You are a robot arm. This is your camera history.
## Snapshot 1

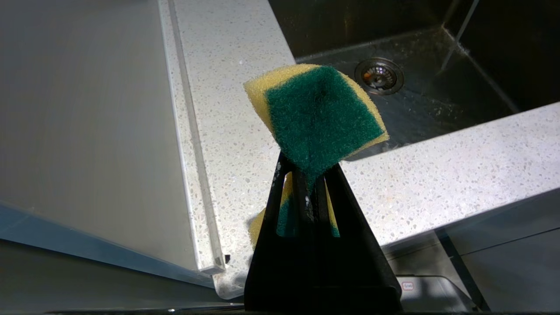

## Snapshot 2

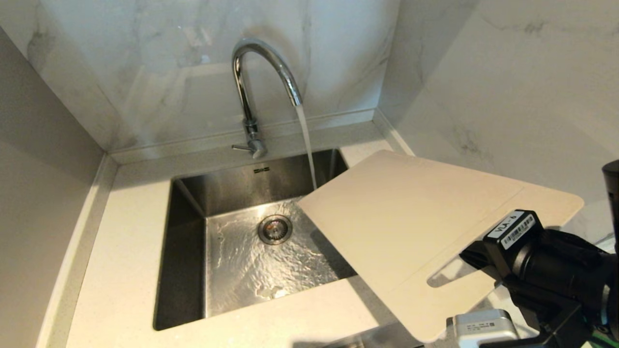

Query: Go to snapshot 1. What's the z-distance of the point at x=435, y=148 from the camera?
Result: It's roughly 29.6 cm from the lens.
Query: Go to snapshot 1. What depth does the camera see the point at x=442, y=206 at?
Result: 26.9 cm.
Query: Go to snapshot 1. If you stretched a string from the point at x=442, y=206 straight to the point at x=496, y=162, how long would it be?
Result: 8.1 cm or so.
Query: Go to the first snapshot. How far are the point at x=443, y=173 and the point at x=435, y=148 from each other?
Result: 2.8 cm
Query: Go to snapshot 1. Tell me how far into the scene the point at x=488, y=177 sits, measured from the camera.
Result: 28.1 cm.
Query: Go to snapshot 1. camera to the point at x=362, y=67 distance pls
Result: Close to 70.5 cm.
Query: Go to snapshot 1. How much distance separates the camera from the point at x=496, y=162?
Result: I'd say 28.8 cm.
